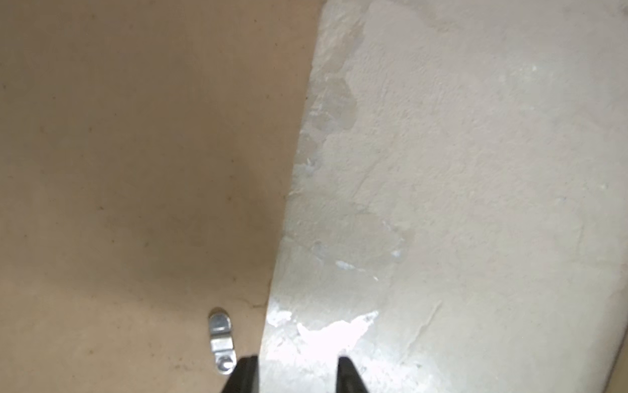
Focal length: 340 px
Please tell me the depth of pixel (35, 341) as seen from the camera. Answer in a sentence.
It's 12.2 cm away.
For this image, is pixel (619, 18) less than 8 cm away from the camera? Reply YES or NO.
NO
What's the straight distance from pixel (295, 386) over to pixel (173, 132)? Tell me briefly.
Roughly 10.4 cm.
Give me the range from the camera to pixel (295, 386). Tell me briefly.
Roughly 13.7 cm from the viewpoint.
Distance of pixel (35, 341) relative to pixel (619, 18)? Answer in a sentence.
I get 25.0 cm.
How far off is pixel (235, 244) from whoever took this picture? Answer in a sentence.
The camera is 12.7 cm from pixel (235, 244).
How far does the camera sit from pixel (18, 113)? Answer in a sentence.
I'd estimate 11.1 cm.
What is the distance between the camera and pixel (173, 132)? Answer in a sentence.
It's roughly 11.9 cm from the lens.
